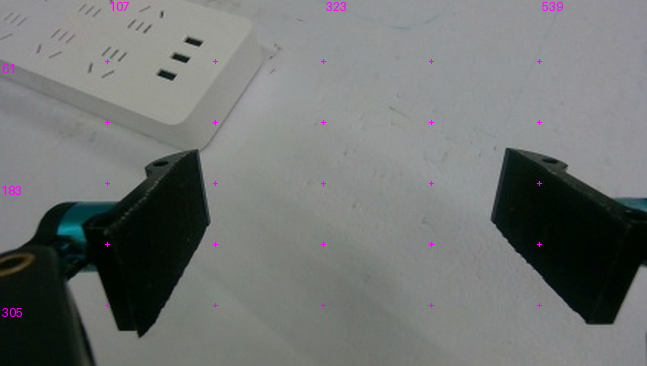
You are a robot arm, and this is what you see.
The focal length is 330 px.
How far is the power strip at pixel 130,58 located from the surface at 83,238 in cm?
16.7 cm
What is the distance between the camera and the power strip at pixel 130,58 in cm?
19.6 cm
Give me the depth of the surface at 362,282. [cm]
16.3 cm
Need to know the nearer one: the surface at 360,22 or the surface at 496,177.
The surface at 496,177
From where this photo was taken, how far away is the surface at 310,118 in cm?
20.6 cm
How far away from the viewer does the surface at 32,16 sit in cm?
21.8 cm
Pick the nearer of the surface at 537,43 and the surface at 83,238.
The surface at 83,238
